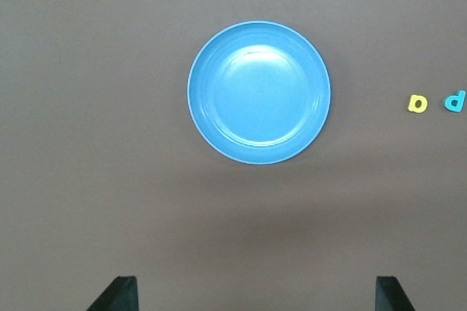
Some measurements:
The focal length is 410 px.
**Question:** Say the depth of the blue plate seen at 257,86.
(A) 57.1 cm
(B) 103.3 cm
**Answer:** (A)

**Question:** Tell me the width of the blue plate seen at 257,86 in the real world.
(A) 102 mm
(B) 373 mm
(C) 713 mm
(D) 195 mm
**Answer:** (D)

